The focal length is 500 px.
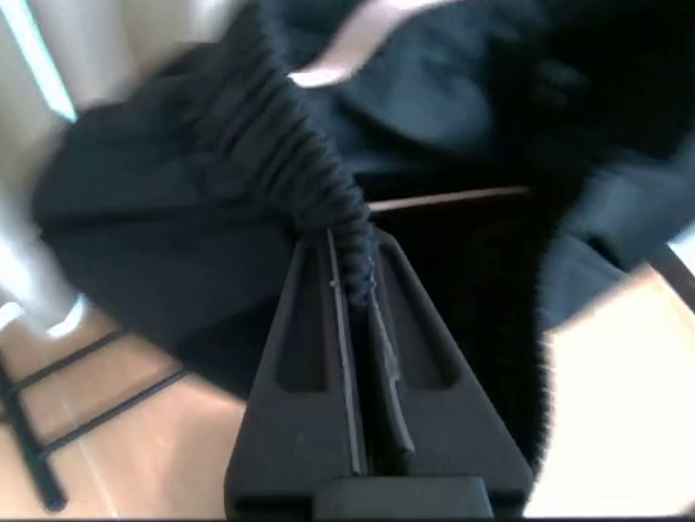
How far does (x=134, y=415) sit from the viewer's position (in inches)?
43.02

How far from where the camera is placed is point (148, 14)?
664mm

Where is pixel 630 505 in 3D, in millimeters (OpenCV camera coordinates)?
(674, 587, 1227)

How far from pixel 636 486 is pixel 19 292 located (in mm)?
1493

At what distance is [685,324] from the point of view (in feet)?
4.858

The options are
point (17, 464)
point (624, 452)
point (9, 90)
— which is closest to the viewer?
point (9, 90)

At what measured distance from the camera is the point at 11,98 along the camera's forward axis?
630mm

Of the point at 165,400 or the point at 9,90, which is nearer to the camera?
the point at 9,90

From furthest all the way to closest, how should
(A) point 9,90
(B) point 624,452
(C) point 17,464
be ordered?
(B) point 624,452, (C) point 17,464, (A) point 9,90

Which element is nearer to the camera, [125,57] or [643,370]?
[125,57]

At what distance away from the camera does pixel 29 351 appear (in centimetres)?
109.9

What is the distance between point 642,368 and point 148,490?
1.294 meters

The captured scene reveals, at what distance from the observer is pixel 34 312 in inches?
41.48

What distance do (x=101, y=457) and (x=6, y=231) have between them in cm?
53.7

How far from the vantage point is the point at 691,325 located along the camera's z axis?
4.862ft

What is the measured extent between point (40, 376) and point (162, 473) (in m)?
0.363

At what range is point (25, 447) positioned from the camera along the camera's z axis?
1.005m

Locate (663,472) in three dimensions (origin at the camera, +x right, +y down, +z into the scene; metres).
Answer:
(0.783, 0.526, 1.281)

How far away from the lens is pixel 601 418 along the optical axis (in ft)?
4.292

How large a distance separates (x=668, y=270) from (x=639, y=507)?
2.204 ft

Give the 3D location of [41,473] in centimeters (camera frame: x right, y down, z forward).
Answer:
(-65.1, 45.4, 99.7)

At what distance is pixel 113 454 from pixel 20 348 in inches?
13.22
